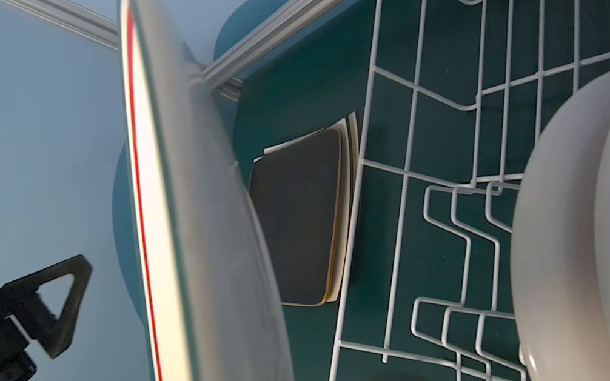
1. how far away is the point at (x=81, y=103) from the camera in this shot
Somewhere near 0.719 metres.
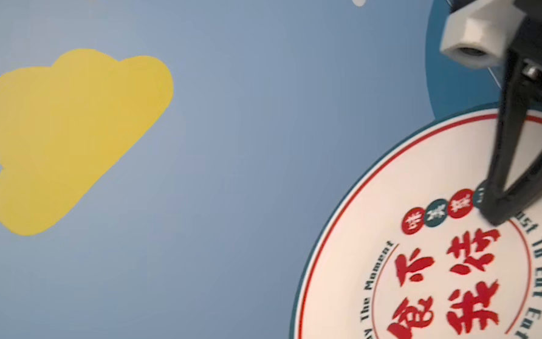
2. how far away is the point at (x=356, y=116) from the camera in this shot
Somewhere near 0.668 metres.
